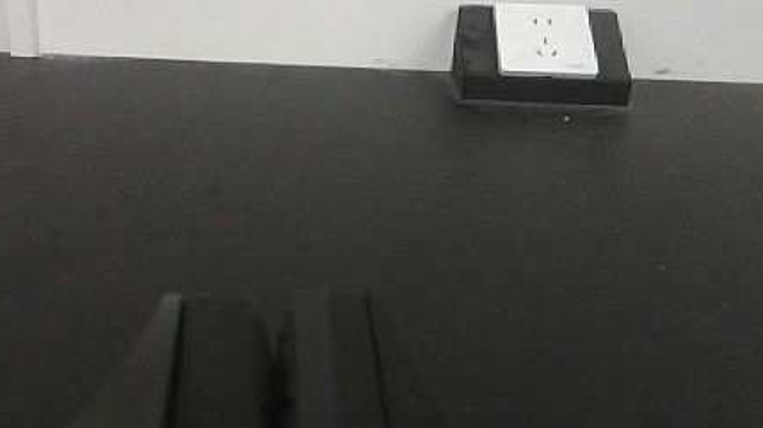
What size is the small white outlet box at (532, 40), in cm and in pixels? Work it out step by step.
Real span: about 8.5 cm
Edge pixels: (497, 40), (593, 40)
Span in pixels = 593 - 497 = 96 px
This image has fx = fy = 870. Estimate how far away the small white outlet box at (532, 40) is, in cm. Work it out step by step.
Depth = focal length * real span / span in pixels = 870 * 8.5 / 96 = 77.0 cm
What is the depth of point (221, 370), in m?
0.100
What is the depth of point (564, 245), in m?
0.531
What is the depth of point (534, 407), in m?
0.389
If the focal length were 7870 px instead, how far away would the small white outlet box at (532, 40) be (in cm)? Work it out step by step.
Depth = focal length * real span / span in pixels = 7870 * 8.5 / 96 = 696.8 cm
